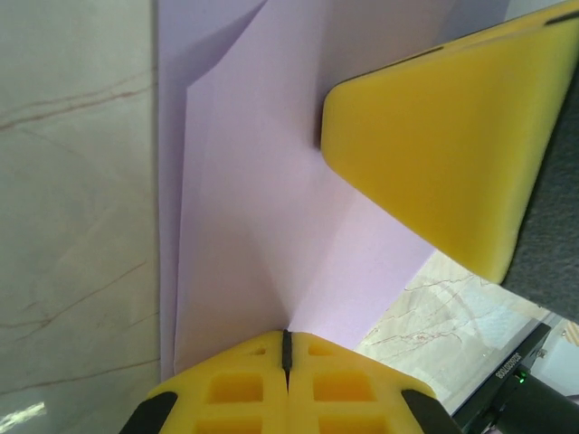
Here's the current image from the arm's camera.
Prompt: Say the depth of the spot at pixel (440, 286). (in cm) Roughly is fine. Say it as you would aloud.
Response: fifteen centimetres

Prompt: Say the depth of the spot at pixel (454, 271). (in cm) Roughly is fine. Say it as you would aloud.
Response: sixteen centimetres

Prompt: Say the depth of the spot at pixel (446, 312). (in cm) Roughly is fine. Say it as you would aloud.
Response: seventeen centimetres

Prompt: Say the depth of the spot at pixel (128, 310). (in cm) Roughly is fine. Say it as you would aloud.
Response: six centimetres

